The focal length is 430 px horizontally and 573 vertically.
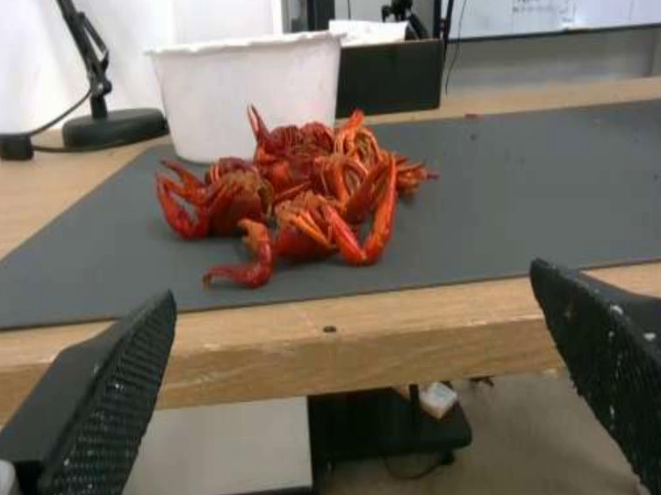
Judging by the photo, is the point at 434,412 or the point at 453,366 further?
the point at 434,412

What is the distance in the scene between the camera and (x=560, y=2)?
2.421 metres

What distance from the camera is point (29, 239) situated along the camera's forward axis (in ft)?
0.985

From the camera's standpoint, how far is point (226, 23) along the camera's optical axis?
0.731 meters

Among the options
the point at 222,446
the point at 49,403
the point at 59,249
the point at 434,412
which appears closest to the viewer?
the point at 49,403

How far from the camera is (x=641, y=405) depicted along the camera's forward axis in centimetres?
8.2

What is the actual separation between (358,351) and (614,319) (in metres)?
0.105

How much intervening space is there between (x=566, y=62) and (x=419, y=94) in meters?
2.679

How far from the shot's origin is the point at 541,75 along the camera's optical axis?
2.830 metres

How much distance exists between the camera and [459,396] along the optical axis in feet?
4.512

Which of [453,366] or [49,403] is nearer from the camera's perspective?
[49,403]

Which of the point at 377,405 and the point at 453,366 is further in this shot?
the point at 377,405

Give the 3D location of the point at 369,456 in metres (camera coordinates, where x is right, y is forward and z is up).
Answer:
(0.100, 1.116, -0.411)

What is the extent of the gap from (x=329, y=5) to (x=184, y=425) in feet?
2.575

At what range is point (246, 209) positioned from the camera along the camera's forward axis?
0.853ft

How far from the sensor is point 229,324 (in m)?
0.192

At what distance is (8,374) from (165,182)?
14.1 centimetres

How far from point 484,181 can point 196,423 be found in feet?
2.841

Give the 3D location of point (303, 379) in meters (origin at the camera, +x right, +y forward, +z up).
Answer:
(-0.012, 0.184, -0.043)

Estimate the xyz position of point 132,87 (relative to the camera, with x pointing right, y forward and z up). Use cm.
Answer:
(-36.9, 77.7, 22.3)

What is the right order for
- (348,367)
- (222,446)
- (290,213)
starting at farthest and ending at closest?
(222,446)
(290,213)
(348,367)

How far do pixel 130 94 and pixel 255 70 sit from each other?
49.5 centimetres

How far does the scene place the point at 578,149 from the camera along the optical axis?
400 mm
